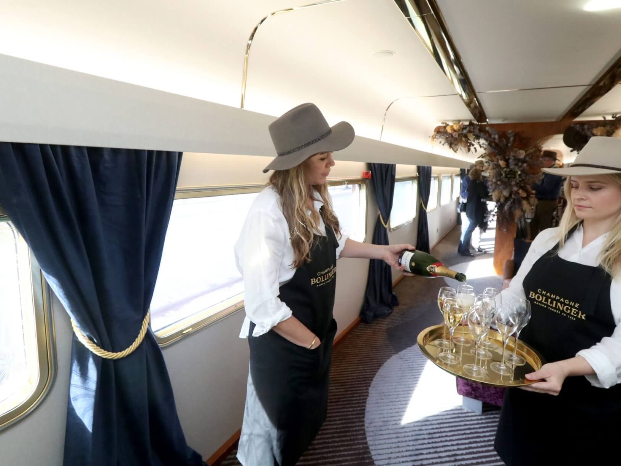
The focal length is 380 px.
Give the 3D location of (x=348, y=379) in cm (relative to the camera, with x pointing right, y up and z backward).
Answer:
(38, -147, -378)

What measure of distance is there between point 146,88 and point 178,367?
5.49 ft

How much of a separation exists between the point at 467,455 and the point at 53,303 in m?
2.85

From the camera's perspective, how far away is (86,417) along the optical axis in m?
1.65

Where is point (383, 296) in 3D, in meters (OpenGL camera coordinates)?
(1.06, -0.92, -5.47)

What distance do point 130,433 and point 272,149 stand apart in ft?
5.25

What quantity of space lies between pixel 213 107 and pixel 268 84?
2.98 ft

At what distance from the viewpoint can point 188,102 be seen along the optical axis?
1522mm

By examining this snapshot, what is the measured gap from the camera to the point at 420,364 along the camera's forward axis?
405cm

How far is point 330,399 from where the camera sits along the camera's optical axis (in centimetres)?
346

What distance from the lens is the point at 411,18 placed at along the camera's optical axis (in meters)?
1.87

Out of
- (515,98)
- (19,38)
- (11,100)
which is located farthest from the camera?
(515,98)

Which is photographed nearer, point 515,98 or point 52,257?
point 52,257

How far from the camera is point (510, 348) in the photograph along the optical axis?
1.82m

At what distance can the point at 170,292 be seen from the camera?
2419 millimetres

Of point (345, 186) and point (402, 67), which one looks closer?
point (402, 67)

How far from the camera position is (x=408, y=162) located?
15.0 ft

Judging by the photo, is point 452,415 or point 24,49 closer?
point 24,49

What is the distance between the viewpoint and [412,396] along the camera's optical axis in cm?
349

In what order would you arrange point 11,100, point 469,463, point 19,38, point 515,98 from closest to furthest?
point 11,100
point 19,38
point 469,463
point 515,98

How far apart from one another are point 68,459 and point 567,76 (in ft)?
13.2

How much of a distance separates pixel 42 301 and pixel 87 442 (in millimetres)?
647

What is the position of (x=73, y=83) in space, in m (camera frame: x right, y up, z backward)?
(-0.68, 0.43, -1.10)
